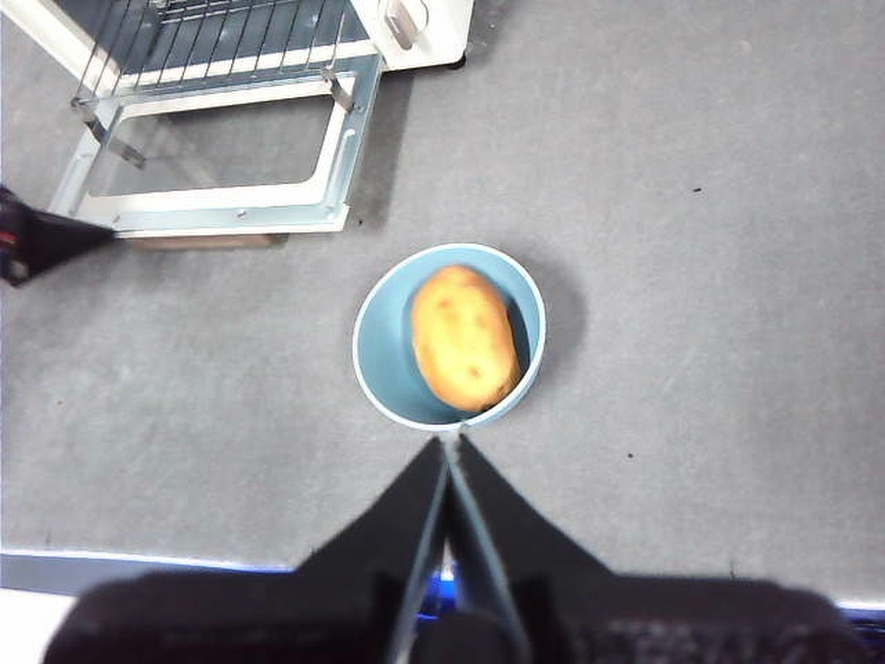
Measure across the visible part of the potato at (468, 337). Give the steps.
Actual span ~ 5.9 cm
Edge pixels: (415, 352), (509, 327)
Span in pixels = sqrt((509 - 415)**2 + (352 - 327)**2) = 97 px
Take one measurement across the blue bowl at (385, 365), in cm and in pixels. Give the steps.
Actual span ~ 11.6 cm
Edge pixels: (449, 245), (449, 429)
Span in pixels = 429 - 245 = 184 px
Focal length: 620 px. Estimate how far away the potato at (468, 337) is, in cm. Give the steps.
Depth = focal length * actual span / span in pixels = 620 * 5.9 / 97 = 37.7 cm
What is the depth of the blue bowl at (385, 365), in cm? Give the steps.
Depth = focal length * actual span / span in pixels = 620 * 11.6 / 184 = 39.1 cm
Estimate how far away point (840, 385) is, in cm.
35.2
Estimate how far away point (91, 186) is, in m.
0.550
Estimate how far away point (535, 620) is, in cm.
6.4
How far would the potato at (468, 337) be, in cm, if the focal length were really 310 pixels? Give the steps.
Depth = focal length * actual span / span in pixels = 310 * 5.9 / 97 = 18.9 cm
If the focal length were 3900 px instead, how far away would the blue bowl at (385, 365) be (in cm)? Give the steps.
Depth = focal length * actual span / span in pixels = 3900 * 11.6 / 184 = 245.9 cm
